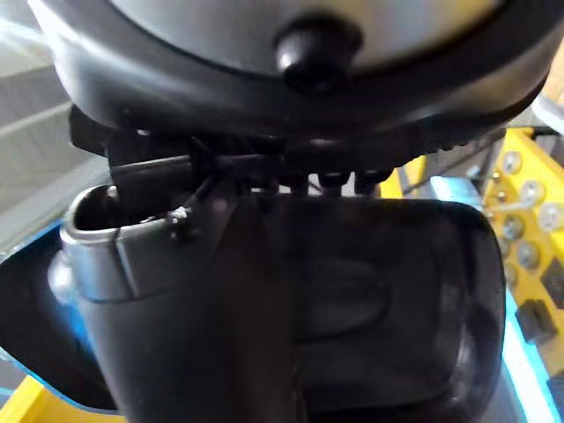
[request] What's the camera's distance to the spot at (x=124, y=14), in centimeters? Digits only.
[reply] 4.8
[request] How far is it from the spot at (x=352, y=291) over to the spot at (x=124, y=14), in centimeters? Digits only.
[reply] 9.8
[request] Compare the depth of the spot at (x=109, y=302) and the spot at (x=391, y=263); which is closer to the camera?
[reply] spot at (x=109, y=302)
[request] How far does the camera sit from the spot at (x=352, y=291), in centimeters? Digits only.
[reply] 9.8
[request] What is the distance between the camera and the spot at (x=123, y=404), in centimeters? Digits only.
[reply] 6.8
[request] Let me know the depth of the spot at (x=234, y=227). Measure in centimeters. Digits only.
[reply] 7.1
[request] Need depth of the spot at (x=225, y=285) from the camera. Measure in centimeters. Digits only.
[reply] 6.6
